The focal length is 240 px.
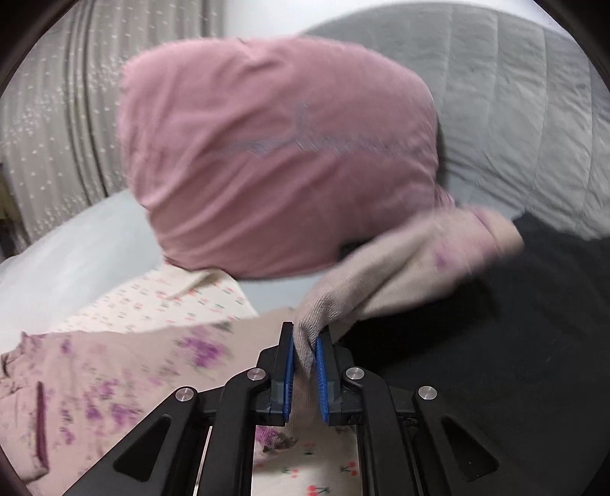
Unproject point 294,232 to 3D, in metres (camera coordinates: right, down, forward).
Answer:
(-0.016, -0.042, 0.300)

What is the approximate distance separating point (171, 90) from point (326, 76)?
194 mm

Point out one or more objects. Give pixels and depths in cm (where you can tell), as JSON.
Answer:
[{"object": "pink velvet pillow", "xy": [282, 152], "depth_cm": 24.6}, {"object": "cuff", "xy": [492, 232]}, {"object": "grey quilted headboard", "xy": [525, 114]}, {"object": "jacket", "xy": [114, 374]}, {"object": "black cloth", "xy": [495, 324]}]

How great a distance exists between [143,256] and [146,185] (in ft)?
0.72

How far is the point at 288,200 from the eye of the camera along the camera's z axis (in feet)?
0.90

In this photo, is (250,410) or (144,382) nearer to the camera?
(250,410)

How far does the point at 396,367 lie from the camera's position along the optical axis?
0.607 ft

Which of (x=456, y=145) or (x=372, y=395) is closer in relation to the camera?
(x=372, y=395)

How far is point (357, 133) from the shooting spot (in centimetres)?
26.1

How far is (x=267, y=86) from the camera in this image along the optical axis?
21.3cm

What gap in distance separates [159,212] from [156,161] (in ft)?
0.23

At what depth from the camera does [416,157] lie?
0.32 metres

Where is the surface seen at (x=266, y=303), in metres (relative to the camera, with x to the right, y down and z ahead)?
(-0.052, 0.049, 0.300)

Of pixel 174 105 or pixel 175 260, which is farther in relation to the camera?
pixel 175 260

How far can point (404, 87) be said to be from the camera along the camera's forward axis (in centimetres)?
27.9

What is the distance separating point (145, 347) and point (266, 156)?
255mm

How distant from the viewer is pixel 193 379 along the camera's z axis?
0.612ft

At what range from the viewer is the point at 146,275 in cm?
34.8
